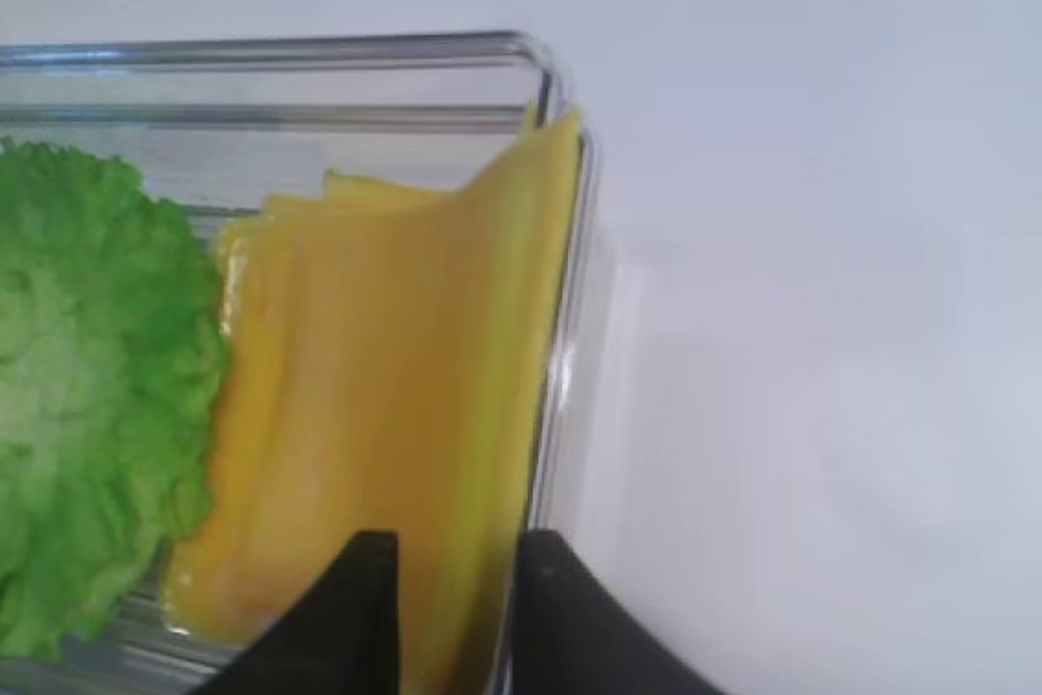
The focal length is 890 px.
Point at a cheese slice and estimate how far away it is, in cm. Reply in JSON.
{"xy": [399, 403], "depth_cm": 16.5}
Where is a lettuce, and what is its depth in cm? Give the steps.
Location: (32, 385)
Edge pixels: (45, 144), (45, 659)
Size in the image = 659 - 144 = 515 px
Physical size ~ 12.0 cm
Distance from the camera = focal length * physical size / size in the image = 890 * 12.0 / 515 = 20.7 cm
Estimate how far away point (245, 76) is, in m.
0.197
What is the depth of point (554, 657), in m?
0.086
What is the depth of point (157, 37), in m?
0.258
